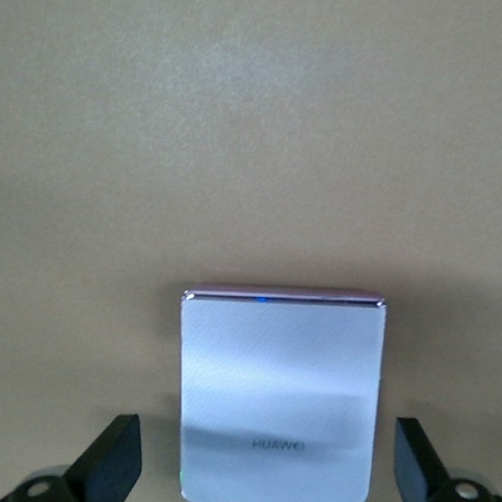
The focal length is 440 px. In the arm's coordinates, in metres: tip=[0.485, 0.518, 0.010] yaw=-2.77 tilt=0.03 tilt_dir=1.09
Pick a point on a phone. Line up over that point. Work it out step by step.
Phone: at (278, 394)
Spot straight below the gripper: (272, 428)
Error right in the picture ≈ 0.003 m
Error up in the picture ≈ 0.016 m
Picture right, in the arm's axes = (cos(yaw), sin(yaw)) = (cos(-2.77), sin(-2.77)) = (-0.932, -0.363)
Picture up, in the arm's axes = (-sin(yaw), cos(yaw)) = (0.363, -0.932)
Move = error right × picture right + error up × picture up = 0.003 × (-0.932, -0.363) + 0.016 × (0.363, -0.932) = (0.003, -0.016) m
Goal = tip + move = (0.485, 0.518) + (0.003, -0.016) = (0.488, 0.502) m
Length of the move = √(0.003² + (-0.016)²) = 0.016 m
Lined up before the move (within 0.02 m)? 0.016 < 0.02, so yes
